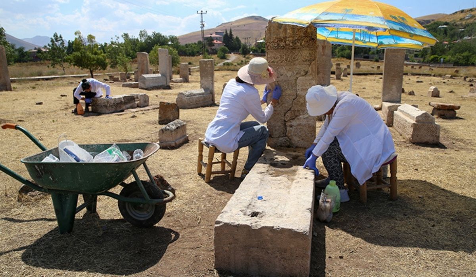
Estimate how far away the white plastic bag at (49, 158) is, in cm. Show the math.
Edge pixels: (41, 160), (59, 160)
Physical size ~ 16.6 cm
Size in pixels = 59 - 41 = 18 px
Focal length ~ 350 px
Distance = focal length * physical size / size in pixels = 350 * 16.6 / 18 = 322.8 cm
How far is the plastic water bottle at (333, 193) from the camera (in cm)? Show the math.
Edge pixels: (328, 183), (339, 209)
Physical size ~ 30.0 cm
Size in pixels = sqrt((339 - 328)**2 + (209 - 183)**2) = 28 px
Distance = focal length * physical size / size in pixels = 350 * 30.0 / 28 = 375.0 cm
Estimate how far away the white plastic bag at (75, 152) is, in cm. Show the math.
Edge pixels: (59, 157), (93, 157)
Physical size ~ 32.2 cm
Size in pixels = 93 - 59 = 34 px
Distance = focal length * physical size / size in pixels = 350 * 32.2 / 34 = 331.5 cm
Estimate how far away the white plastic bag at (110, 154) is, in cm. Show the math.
Edge pixels: (92, 160), (127, 158)
Physical size ~ 33.4 cm
Size in pixels = sqrt((127 - 92)**2 + (160 - 158)**2) = 35 px
Distance = focal length * physical size / size in pixels = 350 * 33.4 / 35 = 334.0 cm
